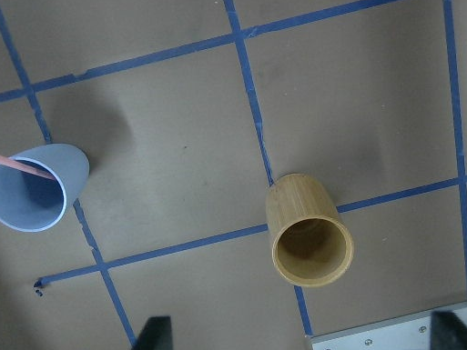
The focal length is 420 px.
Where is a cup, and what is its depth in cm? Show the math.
Location: (29, 202)
Edge pixels: (22, 152), (57, 222)
Span in the image = sqrt((57 - 22)**2 + (222 - 152)**2) = 78 px
Actual span ~ 7.8 cm
Depth = focal length * actual span / span in the image = 420 * 7.8 / 78 = 42.0 cm
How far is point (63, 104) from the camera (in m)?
0.49
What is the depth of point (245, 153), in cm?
51.6
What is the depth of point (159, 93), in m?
0.49
